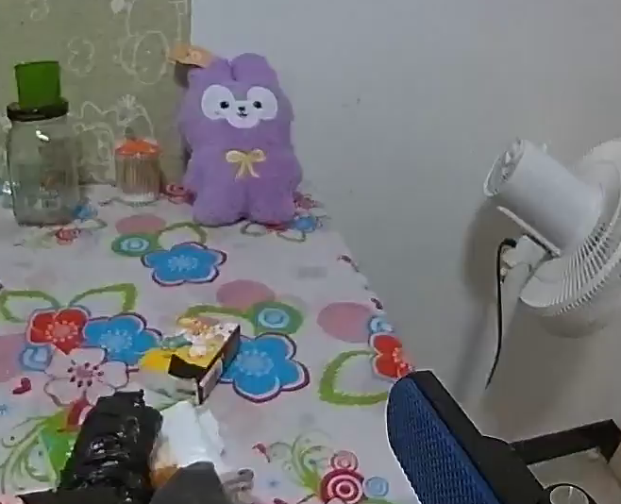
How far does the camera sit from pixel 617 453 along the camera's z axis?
1278mm

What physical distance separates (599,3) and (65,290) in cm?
89.9

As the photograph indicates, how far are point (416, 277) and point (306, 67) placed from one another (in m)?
0.387

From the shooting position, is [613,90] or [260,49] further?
[613,90]

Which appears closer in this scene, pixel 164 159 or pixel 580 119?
pixel 164 159

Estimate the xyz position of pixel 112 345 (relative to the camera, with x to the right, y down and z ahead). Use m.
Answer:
(-0.155, 0.077, 0.442)

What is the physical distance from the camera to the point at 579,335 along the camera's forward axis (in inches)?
28.96

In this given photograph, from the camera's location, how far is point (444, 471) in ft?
0.315

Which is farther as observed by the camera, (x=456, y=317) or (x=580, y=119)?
(x=456, y=317)

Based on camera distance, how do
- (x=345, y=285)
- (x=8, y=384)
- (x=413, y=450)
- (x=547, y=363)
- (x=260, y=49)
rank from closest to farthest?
(x=413, y=450)
(x=8, y=384)
(x=345, y=285)
(x=260, y=49)
(x=547, y=363)

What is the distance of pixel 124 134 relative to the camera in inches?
29.13

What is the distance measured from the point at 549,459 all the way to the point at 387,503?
1.193 meters

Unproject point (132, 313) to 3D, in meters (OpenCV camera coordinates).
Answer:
(-0.152, 0.055, 0.484)

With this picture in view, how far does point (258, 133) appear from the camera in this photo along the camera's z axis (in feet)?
2.166

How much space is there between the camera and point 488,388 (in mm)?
1118

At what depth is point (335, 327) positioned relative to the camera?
49.9cm

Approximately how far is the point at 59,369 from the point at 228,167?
0.319 metres

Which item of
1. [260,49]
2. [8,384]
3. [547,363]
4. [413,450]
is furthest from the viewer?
[547,363]

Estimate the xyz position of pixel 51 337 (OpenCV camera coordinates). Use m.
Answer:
(-0.209, 0.073, 0.440)

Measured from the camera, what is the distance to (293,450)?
0.366 metres

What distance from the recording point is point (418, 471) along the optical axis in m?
0.106

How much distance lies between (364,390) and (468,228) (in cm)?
56.5

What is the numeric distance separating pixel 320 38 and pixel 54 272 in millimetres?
460
